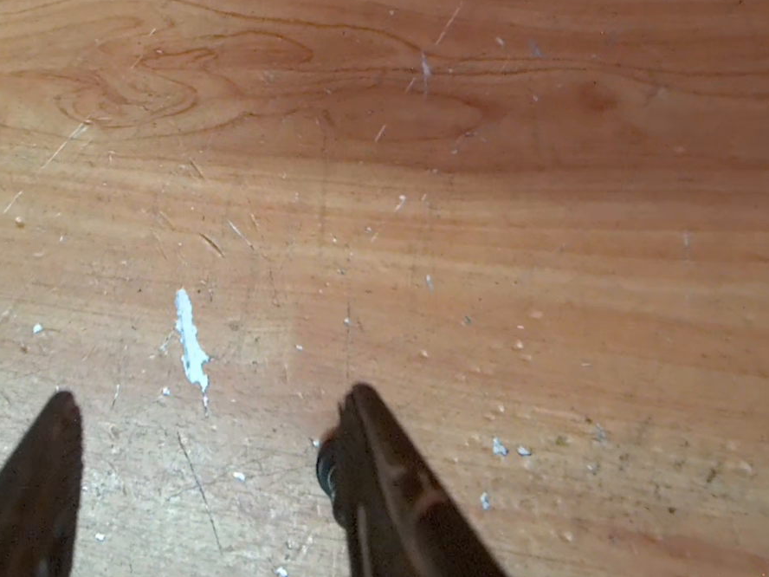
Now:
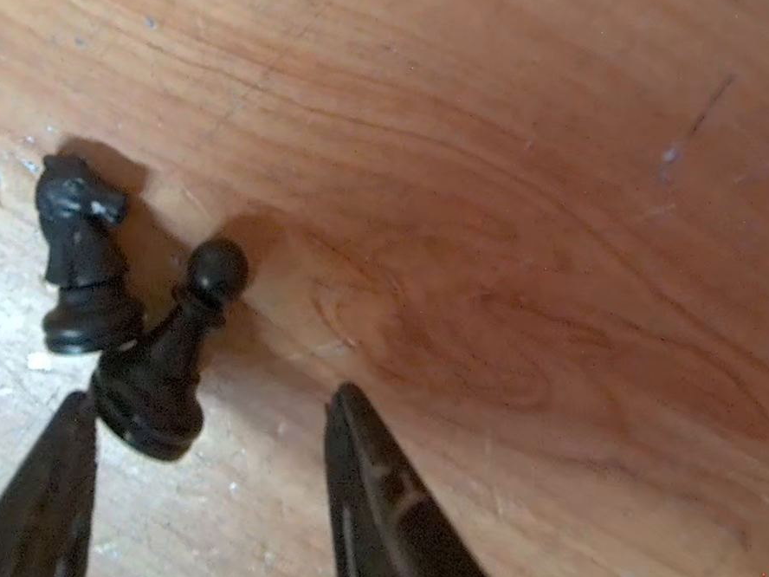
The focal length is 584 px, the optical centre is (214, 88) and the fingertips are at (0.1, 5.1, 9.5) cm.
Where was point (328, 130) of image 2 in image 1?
[32, 17]
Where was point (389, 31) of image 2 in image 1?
out of view
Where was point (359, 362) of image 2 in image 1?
[97, 130]
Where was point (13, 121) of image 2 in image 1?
out of view
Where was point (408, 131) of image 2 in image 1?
out of view
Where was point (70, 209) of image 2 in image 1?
out of view
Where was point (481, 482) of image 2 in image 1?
[184, 162]
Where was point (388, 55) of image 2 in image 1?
out of view
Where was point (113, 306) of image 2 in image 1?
out of view
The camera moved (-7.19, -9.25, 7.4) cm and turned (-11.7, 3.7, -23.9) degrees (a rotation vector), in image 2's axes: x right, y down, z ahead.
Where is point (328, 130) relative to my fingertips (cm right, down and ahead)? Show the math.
Same point in image 1: (32, 17)
Lens distortion: small
Without the rotation = (32, 17) rotated by (11.7, -3.7, 23.9) degrees = (53, -192)
Parallax in y = -192 − 130 = -322 px
Pixels from centre = -192 − 88 = -280 px
Depth = (focal length × move down − pixels from centre × move ahead) / parallax = (584 × (-9.25) − (-280) × 7.4) / (-322) = (-5402 − (-2072)) / (-322) = -3330 / (-322) = 10.3 cm
Right of the camera = (x − centre x) × depth / focal length = (328 − 214) × 10.3 / 584 = 2.0 cm
Down from the camera = (y − centre y) × depth / focal length = (130 − 88) × 10.3 / 584 = 0.7 cm
From the fingertips = (right, down, depth) − fingertips = (2.0, 0.7, 10.3) − (0.1, 5.1, 9.5) = (1.9, -4.4, 0.8) cm
Between the fingers? no
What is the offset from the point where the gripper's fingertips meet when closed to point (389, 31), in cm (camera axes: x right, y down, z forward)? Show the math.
Same point in image 1: out of view, so can't triangulate
Depth ≈ 10.5 cm
Right of the camera = (x − centre x) × depth / focal length = (389 − 214) × 10.5 / 584 = 3.1 cm
Down from the camera = (y − centre y) × depth / focal length = (31 − 88) × 10.5 / 584 = -1.0 cm
From the fingertips = (right, down, depth) − fingertips = (3.1, -1.0, 10.5) − (0.1, 5.1, 9.5) = (3.0, -6.1, 1.0) cm
Between the fingers? no
